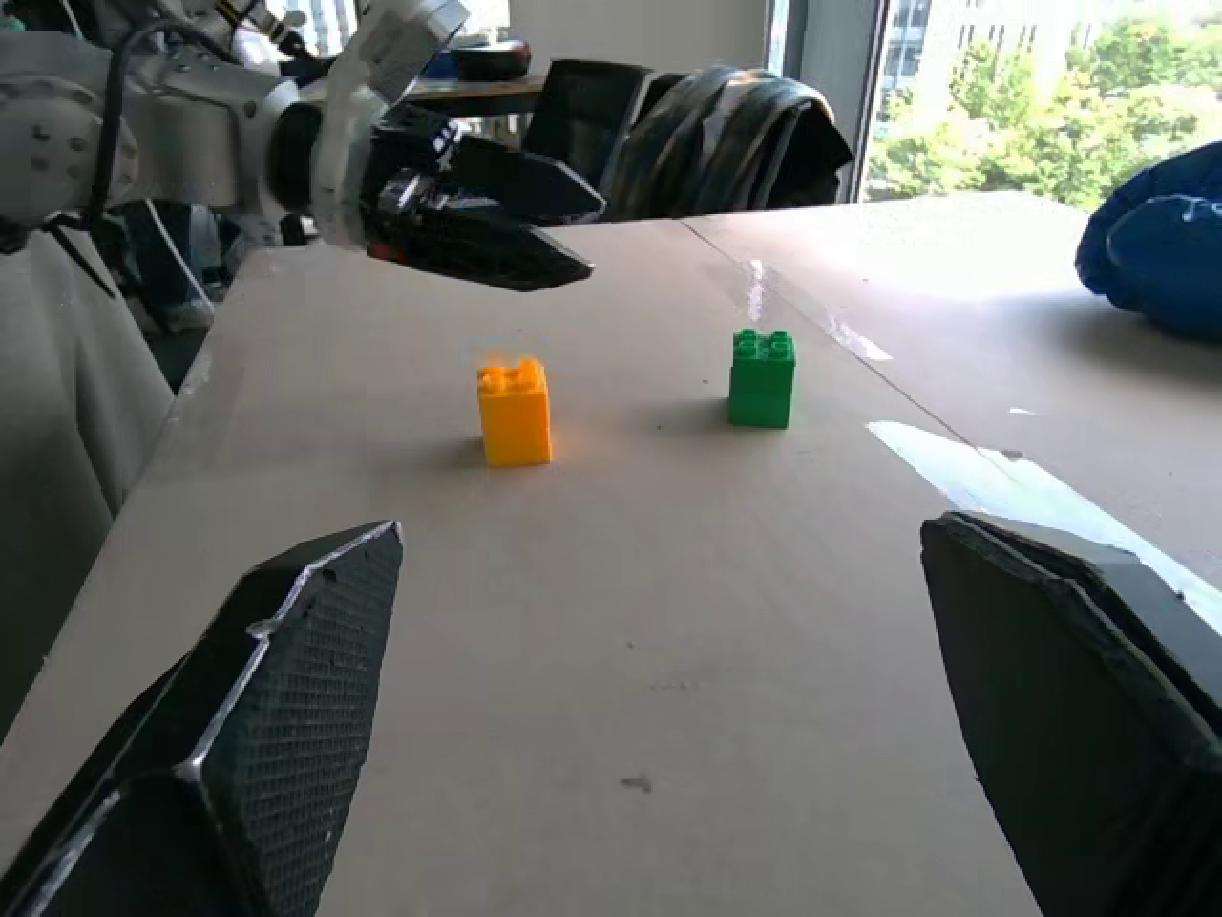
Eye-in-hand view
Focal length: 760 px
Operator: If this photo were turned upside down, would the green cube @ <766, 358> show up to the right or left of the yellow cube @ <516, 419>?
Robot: Left
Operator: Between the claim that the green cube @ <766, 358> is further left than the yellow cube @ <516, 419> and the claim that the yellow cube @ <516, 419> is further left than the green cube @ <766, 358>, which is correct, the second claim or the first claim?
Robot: The second claim
